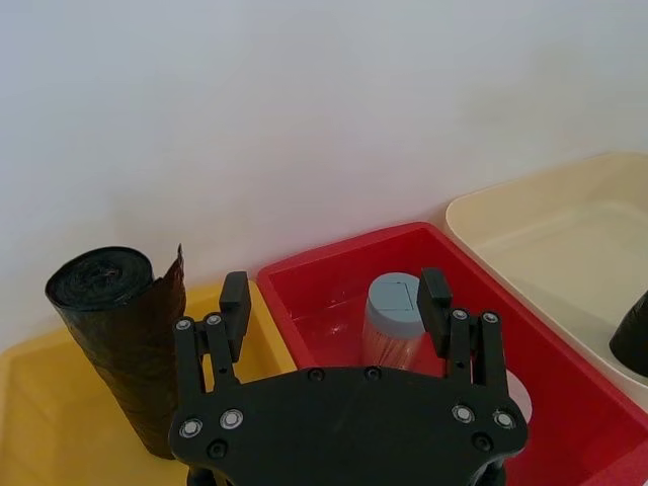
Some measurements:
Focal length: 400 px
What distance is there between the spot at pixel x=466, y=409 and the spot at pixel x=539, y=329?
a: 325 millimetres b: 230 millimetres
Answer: b
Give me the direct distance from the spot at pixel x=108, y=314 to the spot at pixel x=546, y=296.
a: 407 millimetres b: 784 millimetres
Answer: a
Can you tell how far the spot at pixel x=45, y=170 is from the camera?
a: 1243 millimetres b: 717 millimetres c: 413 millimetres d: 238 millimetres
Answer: d
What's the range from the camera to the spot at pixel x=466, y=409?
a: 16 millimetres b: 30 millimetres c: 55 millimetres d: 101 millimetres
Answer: d
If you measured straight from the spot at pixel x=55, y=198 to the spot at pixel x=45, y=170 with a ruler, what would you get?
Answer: 19 millimetres
